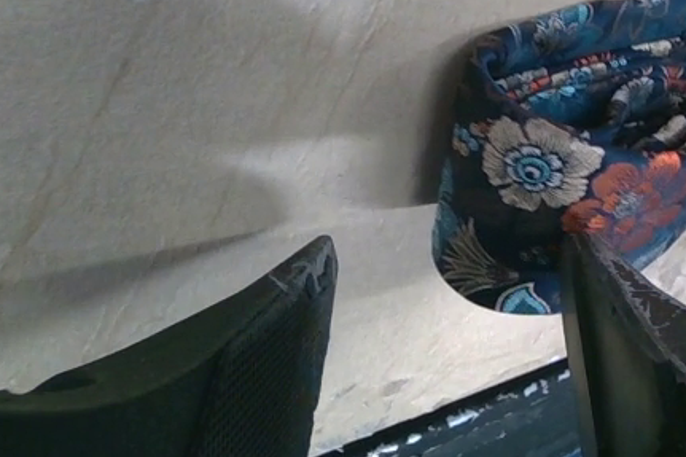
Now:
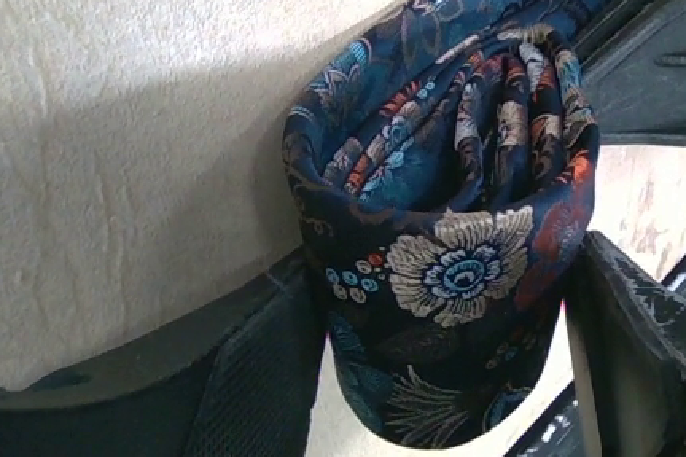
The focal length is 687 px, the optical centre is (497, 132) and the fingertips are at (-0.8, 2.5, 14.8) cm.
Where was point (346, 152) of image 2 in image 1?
[533, 73]
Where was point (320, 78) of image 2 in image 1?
[545, 19]
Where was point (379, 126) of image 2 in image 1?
[570, 67]
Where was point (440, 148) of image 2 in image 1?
[598, 100]
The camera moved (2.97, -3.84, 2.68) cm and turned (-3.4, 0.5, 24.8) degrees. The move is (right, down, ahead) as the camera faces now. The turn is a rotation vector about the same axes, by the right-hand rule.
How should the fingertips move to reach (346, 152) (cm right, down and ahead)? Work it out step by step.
Same point in image 1: (533, 73)
Lens distortion: small
With the camera's turn undone = (533, 73) rotated by (3.4, -0.5, -24.8) degrees = (490, 24)
Parallax in x = 490 - 346 = 144 px
Pixels from centre = 490 - 497 = -7 px
Depth = (focal length * move right - pixels from centre * move ahead) / parallax = (687 * 2.97 - (-7) * 2.68) / 144 = (2040.39 - (-18.76)) / 144 = 2059.15 / 144 = 14.3 cm
Right of the camera = (x - centre x) * depth / focal length = (346 - 497) * 14.3 / 687 = -3.1 cm
Down from the camera = (y - centre y) * depth / focal length = (152 - 132) * 14.3 / 687 = 0.4 cm
From the fingertips = (right, down, depth) - fingertips = (-3.1, 0.4, 14.3) - (-0.8, 2.5, 14.8) = (-2.3, -2.1, -0.5) cm
Between the fingers? maybe
